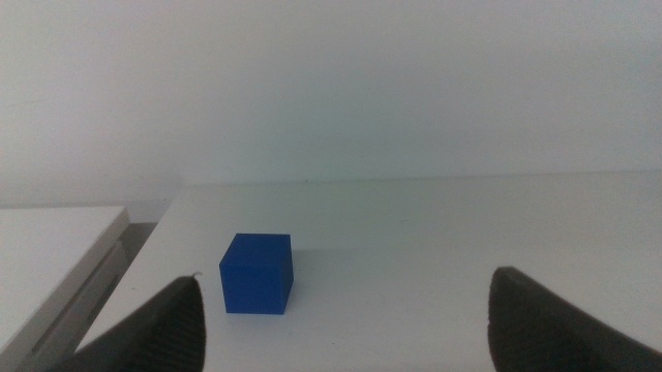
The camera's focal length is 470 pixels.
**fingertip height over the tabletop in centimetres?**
19.8

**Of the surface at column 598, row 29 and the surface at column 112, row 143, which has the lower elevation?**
surface at column 112, row 143

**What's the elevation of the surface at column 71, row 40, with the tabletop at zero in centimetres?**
19.9

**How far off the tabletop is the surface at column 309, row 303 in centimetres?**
0.0

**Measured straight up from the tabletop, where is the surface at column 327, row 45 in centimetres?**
18.1

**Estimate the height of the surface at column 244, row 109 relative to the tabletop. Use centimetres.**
10.5

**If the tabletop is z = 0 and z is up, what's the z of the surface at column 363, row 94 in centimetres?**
12.0

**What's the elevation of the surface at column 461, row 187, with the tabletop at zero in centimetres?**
0.0

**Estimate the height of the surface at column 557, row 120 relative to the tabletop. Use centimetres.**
7.5

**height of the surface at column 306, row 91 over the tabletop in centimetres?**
12.6

